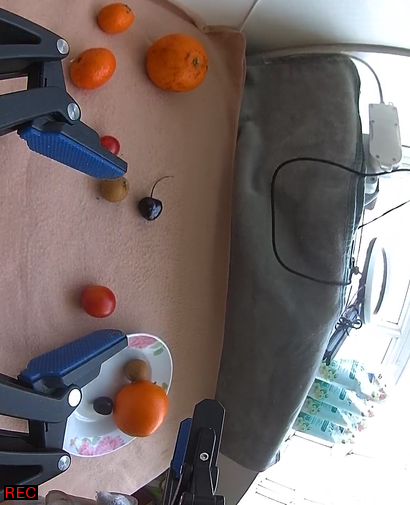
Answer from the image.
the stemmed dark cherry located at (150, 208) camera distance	0.243 metres
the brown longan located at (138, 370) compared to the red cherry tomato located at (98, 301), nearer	the red cherry tomato
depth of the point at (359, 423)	0.425 metres
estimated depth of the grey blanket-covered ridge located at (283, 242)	0.328 metres
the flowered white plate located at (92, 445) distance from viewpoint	0.205 metres
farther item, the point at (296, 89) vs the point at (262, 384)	the point at (262, 384)
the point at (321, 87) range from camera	0.266 metres
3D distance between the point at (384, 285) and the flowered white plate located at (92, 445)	0.812 metres
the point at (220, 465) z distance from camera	0.485 metres
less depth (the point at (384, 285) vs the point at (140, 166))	the point at (140, 166)
